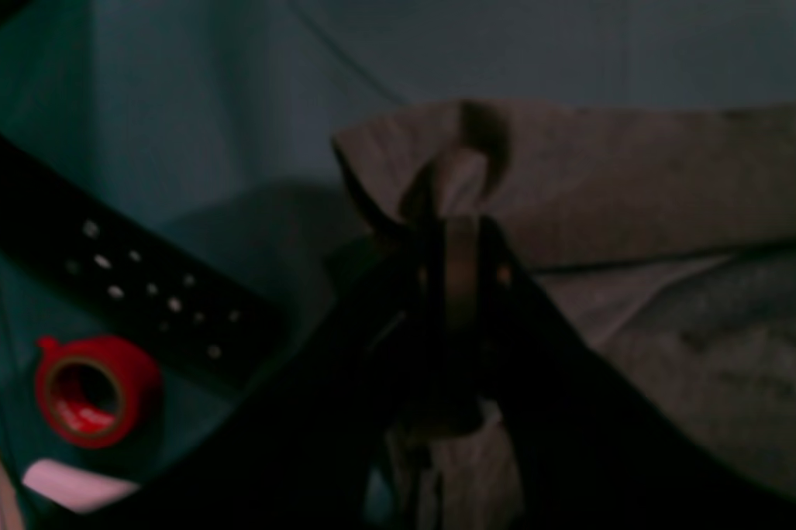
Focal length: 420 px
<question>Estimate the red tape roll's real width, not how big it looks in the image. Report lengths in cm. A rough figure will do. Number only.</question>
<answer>5</answer>
